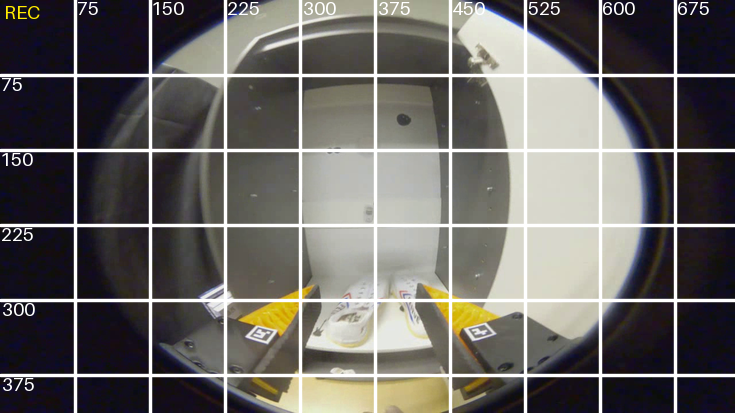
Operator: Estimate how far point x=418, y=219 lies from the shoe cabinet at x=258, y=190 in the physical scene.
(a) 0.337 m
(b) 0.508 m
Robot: a
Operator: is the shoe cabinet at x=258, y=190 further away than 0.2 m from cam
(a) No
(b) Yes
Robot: b
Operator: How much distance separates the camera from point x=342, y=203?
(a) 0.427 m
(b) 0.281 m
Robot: a
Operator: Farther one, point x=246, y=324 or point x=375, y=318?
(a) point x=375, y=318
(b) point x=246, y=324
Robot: a
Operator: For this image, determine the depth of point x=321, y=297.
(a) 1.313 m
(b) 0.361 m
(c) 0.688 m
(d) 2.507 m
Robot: b
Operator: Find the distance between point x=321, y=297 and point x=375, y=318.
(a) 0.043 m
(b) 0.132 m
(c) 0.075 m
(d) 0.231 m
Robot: b
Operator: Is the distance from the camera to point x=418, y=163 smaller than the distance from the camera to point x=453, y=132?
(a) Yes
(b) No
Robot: b
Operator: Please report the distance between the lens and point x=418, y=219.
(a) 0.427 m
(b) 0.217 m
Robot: a
